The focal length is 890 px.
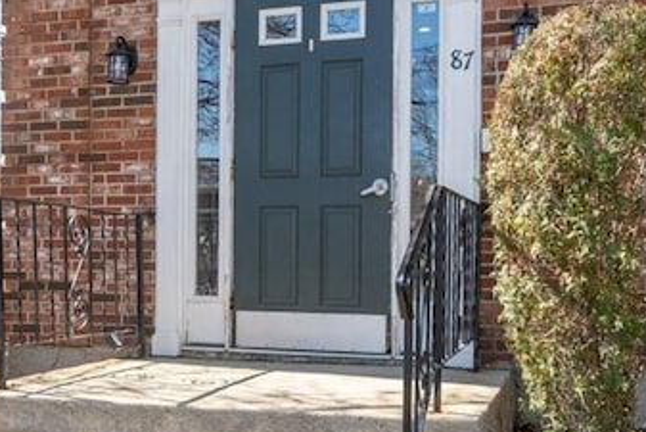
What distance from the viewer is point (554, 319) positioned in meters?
3.66

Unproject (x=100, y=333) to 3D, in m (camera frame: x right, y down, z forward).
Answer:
(-1.32, 0.69, 5.20)

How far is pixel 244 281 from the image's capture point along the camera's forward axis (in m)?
5.01

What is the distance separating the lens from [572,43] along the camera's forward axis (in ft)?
12.2

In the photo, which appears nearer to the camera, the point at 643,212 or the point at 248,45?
the point at 643,212

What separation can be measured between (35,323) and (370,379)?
2.16 meters

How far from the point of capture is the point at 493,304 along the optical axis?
460cm

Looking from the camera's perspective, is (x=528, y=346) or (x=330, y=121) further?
(x=330, y=121)

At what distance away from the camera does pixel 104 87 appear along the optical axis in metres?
5.29

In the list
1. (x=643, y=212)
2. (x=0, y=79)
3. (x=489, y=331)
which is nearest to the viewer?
(x=643, y=212)

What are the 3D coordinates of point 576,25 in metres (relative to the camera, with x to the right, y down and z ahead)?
(1.02, -0.77, 3.73)

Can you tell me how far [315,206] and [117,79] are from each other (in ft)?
4.64

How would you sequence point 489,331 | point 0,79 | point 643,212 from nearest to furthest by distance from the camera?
point 643,212 < point 489,331 < point 0,79

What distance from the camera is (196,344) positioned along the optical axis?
5.11 meters

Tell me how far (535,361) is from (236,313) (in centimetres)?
190

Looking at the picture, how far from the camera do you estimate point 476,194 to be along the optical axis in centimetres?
463

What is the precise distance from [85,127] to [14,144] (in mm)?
506

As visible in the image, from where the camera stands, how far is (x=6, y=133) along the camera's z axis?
17.9ft

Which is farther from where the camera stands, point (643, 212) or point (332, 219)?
point (332, 219)

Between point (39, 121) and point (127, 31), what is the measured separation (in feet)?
2.58

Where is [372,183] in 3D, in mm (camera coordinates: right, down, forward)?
(260, -172, 4783)

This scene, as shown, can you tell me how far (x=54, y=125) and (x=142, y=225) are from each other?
33.7 inches

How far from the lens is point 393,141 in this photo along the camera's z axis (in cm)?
477
